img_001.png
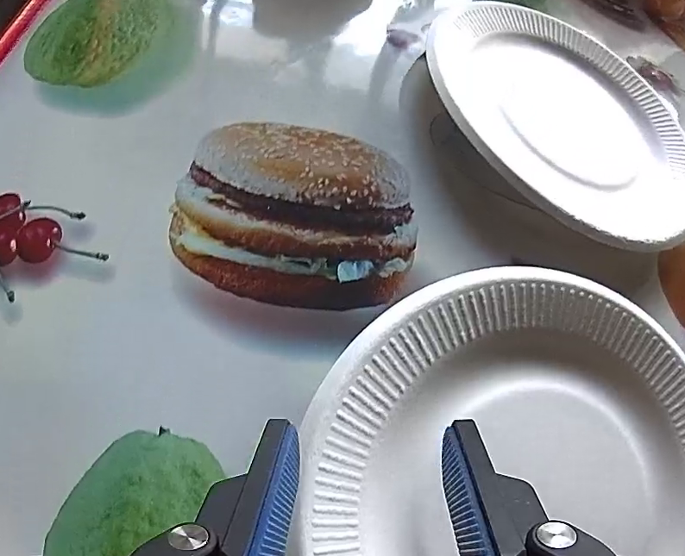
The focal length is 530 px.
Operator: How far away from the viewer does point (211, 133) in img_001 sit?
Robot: About 8.2 inches.
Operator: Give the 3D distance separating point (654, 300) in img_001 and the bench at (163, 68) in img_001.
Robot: About 10.0 inches.
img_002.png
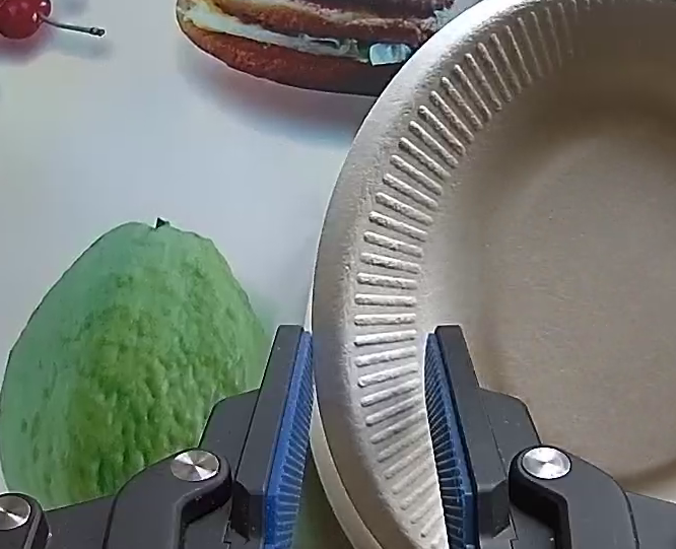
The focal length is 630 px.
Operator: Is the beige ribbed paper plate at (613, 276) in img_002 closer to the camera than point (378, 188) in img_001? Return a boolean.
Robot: True
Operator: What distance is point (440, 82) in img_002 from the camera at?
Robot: About 5.1 inches.
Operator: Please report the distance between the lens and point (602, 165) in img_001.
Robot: About 9.8 inches.
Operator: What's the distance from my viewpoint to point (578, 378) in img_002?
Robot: About 5.7 inches.
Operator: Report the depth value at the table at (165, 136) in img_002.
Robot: About 6.5 inches.
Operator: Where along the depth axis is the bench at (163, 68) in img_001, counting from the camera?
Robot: About 8.6 inches.
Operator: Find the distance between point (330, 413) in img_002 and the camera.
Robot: About 4.8 inches.
